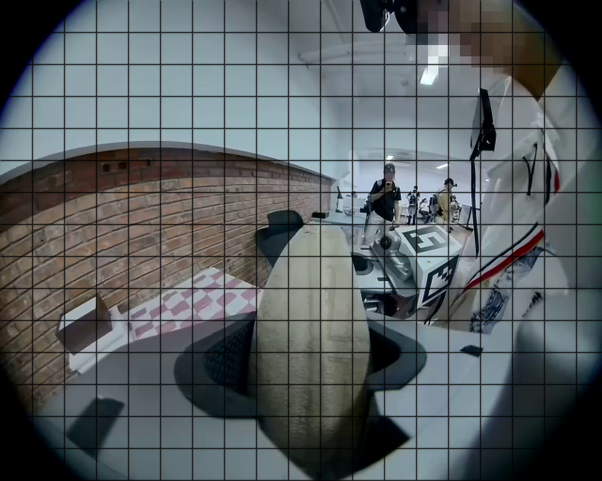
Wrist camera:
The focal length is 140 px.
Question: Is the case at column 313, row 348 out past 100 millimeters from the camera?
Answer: No.

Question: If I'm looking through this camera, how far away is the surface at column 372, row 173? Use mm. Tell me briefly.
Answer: Depth: 3679 millimeters.

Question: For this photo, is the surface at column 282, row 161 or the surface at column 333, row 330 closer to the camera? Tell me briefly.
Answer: The surface at column 333, row 330.

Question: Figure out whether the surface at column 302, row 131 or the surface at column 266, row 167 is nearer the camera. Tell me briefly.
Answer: I'd say the surface at column 266, row 167.

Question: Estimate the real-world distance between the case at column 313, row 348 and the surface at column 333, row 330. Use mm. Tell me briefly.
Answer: Roughly 15 millimeters.

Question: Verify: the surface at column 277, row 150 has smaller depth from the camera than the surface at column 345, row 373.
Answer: No.

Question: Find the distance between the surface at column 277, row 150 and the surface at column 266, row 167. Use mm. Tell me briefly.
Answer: Estimated: 169 millimeters.

